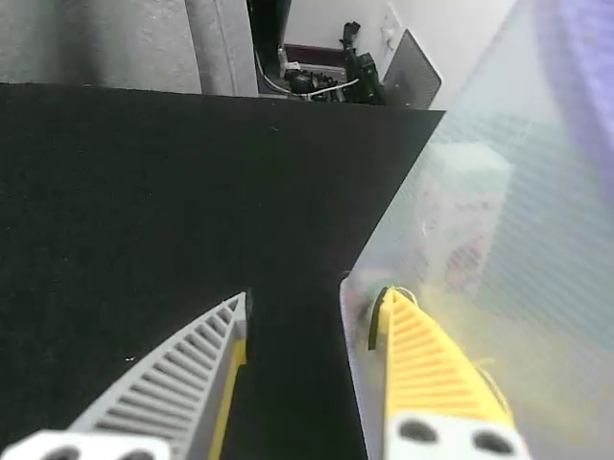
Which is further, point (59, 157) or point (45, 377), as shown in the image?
point (59, 157)

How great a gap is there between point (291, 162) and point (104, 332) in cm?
17.6

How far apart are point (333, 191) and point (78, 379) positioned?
0.201 metres

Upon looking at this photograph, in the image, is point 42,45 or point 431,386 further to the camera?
point 42,45

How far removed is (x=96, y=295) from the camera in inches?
9.58

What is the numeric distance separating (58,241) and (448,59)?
1.078 metres

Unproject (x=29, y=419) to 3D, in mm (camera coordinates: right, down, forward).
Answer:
(-124, 91, 202)

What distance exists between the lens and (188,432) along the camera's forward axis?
82 mm

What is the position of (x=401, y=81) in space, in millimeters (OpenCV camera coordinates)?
(311, -415, 1280)

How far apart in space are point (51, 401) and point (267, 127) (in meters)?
0.235

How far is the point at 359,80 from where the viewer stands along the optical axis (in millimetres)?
1426

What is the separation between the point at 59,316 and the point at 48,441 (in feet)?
0.599

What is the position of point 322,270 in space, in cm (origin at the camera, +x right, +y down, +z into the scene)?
(1.8, 3.1, 28.3)

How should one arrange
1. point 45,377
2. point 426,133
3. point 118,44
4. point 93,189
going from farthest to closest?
point 118,44
point 426,133
point 93,189
point 45,377

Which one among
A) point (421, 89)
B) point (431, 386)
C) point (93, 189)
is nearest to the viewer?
point (431, 386)

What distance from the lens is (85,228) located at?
0.266m

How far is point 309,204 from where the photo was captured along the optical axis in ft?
1.025

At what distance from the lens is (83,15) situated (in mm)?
467

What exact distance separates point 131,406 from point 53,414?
0.513 feet

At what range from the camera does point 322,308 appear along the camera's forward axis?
0.267m

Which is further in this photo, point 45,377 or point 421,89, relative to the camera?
point 421,89

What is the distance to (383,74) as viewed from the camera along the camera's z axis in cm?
139.8

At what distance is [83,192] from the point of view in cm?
28.1
